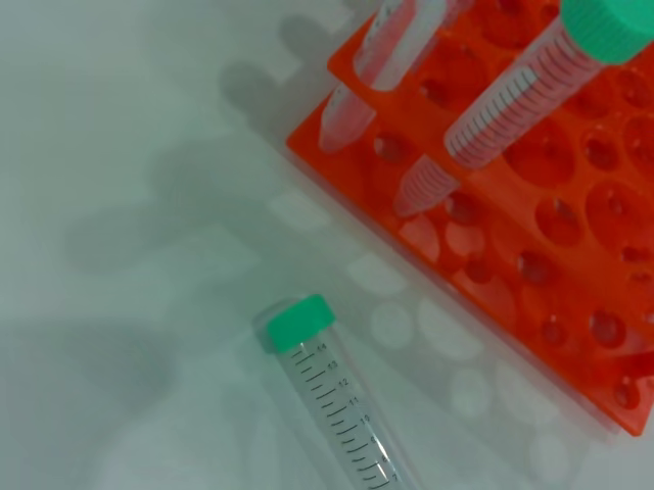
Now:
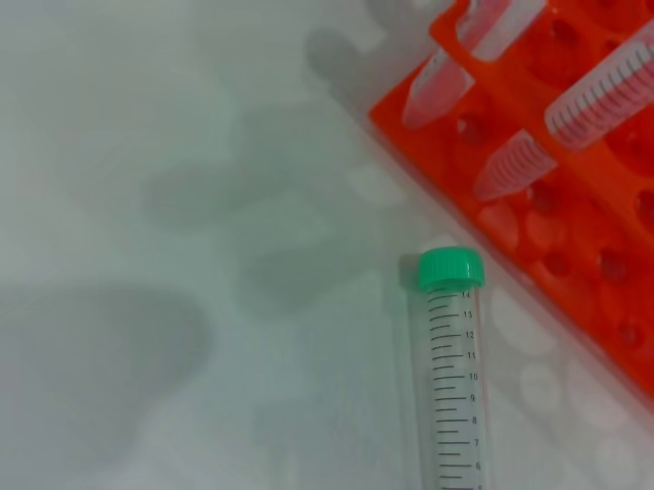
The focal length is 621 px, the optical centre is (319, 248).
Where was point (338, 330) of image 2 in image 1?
[270, 356]
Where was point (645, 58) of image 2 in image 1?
[523, 86]
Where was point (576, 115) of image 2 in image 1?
[471, 139]
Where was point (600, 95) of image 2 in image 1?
[489, 119]
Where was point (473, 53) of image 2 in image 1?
[373, 85]
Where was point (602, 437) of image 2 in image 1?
[533, 433]
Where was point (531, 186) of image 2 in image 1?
[450, 197]
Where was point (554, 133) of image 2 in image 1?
[454, 155]
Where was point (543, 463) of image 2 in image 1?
[477, 464]
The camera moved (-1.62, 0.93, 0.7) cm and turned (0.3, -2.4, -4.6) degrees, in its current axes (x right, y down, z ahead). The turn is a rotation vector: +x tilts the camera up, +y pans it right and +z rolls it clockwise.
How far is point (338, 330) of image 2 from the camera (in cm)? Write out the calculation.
In image 1: (270, 356)
Lens distortion: small
With the camera's turn undone = (270, 356) rotated by (-0.3, 2.4, 4.6) degrees = (287, 356)
Shift in x = 287 − 338 = -51 px
Pixels from centre = 287 − 319 = -32 px
Depth = (focal length × move right − pixels from centre × move ahead) ÷ shift = (621 × (-1.62) − (-32) × 0.7) ÷ (-51) = (-1006.02 − (-22.4)) ÷ (-51) = -983.62 ÷ (-51) = 19.3 cm
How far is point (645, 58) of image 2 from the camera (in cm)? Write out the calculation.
In image 1: (523, 86)
Lens distortion: small
With the camera's turn undone = (523, 86) rotated by (-0.3, 2.4, 4.6) degrees = (564, 105)
Shift in x = 564 − 645 = -81 px
Pixels from centre = 564 − 319 = 245 px
Depth = (focal length × move right − pixels from centre × move ahead) ÷ shift = (621 × (-1.62) − 245 × 0.7) ÷ (-81) = (-1006.02 − 171.5) ÷ (-81) = -1177.52 ÷ (-81) = 14.5 cm
